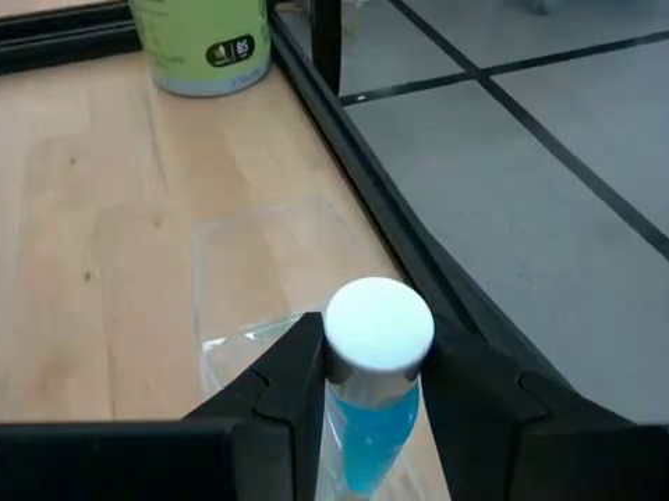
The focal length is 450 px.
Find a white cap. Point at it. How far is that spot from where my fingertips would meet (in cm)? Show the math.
Where the fingertips would meet: pixel (370, 329), depth ~ 10.9 cm
White cap: pixel (378, 317), depth ~ 9.6 cm
Forward = object depth - fingertip depth = 9.6 - 10.9 = -1.3 cm
Right of the fingertips ~ 0.1 cm
Down from the fingertips ~ -0.5 cm
Total distance = sqrt(forward**2 + right**2 + down**2) = sqrt((-1.3)**2 + 0.1**2 + (-0.5)**2) = 1.4 cm
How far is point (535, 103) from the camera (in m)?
1.830
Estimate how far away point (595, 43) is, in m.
2.142
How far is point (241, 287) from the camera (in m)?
0.252
